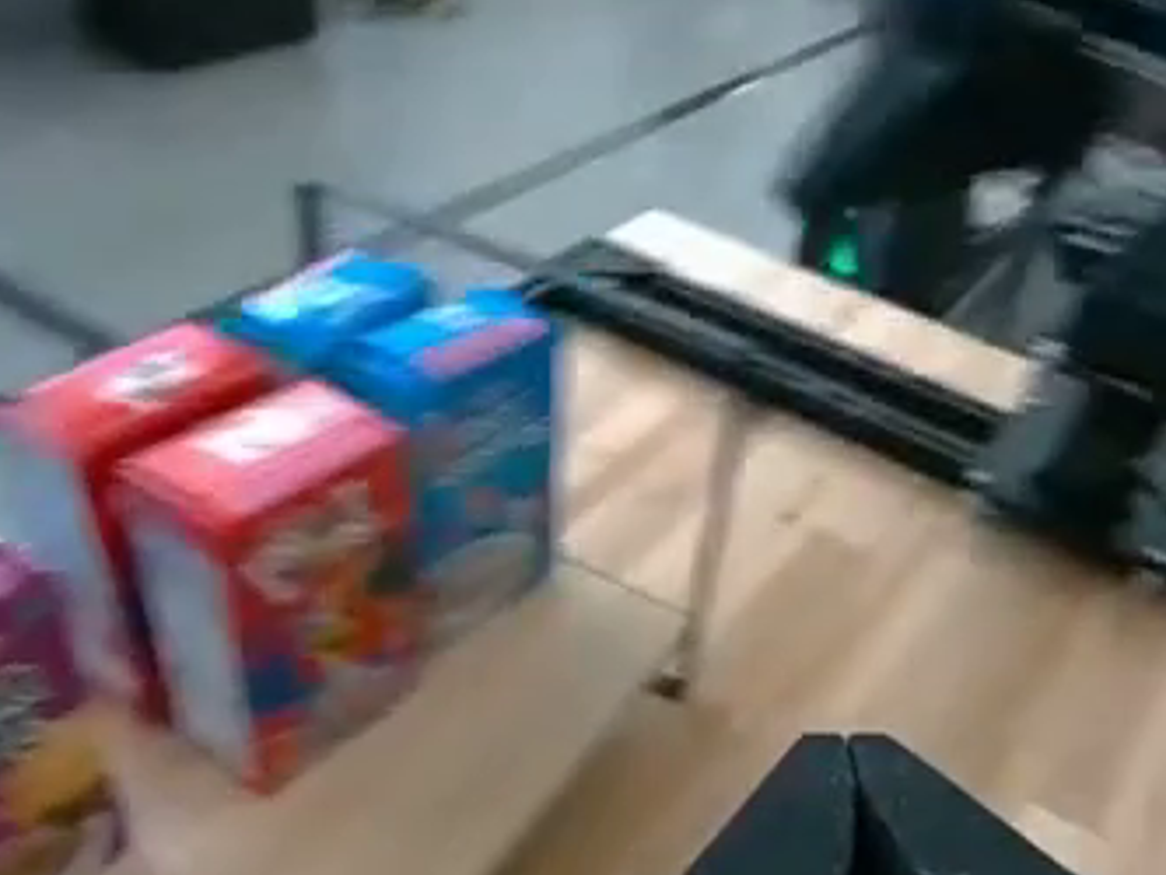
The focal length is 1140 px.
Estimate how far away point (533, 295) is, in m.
0.758
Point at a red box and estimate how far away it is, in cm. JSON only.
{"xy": [267, 502], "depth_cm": 32.2}
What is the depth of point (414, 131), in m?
3.010
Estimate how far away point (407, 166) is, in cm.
283.8
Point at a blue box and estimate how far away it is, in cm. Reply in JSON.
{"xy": [453, 372], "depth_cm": 38.0}
